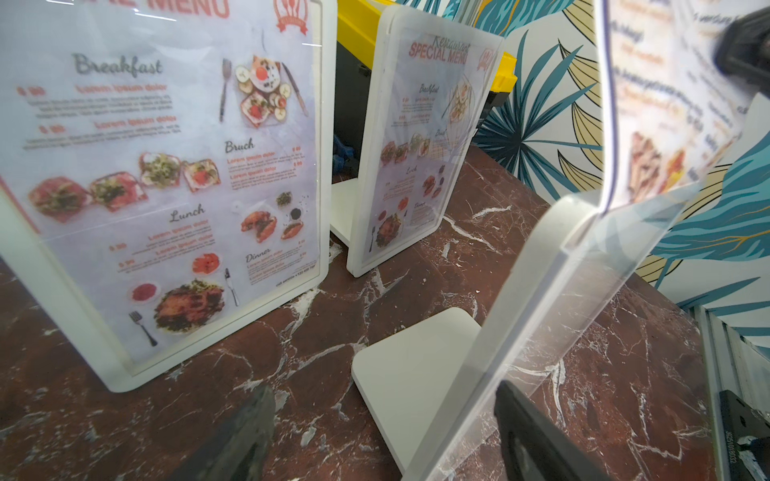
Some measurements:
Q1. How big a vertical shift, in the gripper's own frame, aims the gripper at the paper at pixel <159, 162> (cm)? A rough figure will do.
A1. up 6 cm

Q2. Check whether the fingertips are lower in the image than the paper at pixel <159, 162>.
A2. yes

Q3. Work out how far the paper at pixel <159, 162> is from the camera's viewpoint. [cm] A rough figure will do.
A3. approximately 13 cm

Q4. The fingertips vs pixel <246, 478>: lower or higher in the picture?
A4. higher

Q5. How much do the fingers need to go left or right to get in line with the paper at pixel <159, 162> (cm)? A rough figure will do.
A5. left 11 cm

